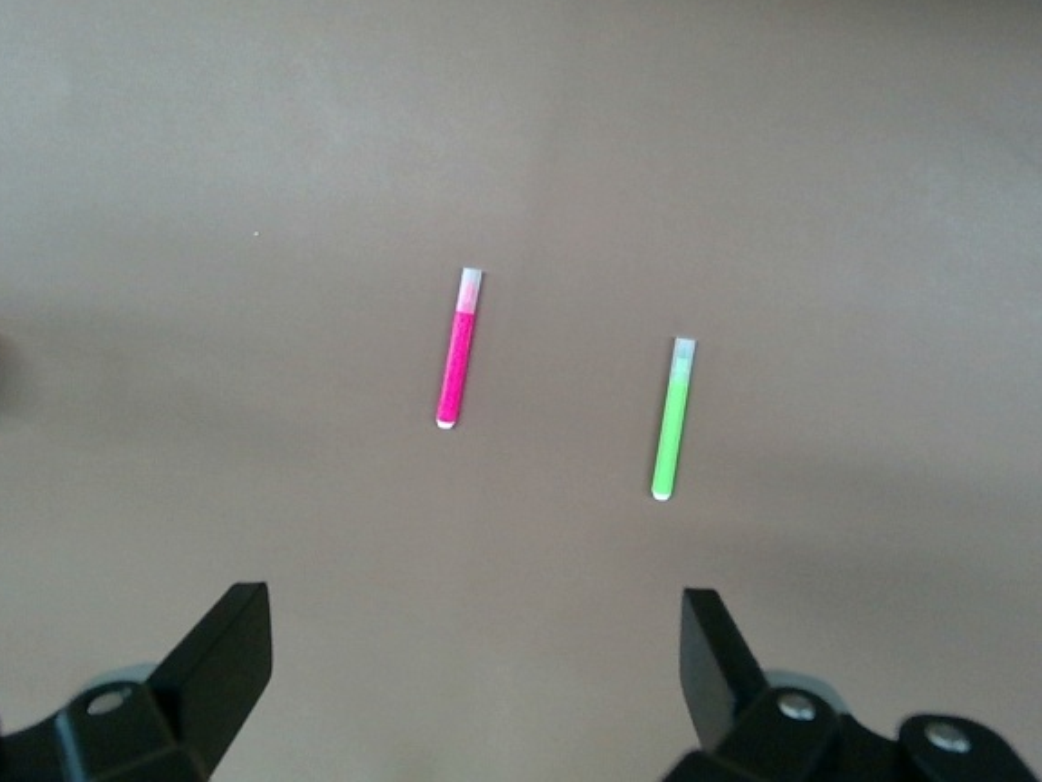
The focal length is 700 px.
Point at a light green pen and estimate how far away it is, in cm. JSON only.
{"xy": [682, 346], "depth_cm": 55.5}
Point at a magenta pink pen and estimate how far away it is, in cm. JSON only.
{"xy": [471, 279], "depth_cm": 56.9}
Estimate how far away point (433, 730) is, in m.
0.62
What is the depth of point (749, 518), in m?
0.57
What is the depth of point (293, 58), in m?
0.56
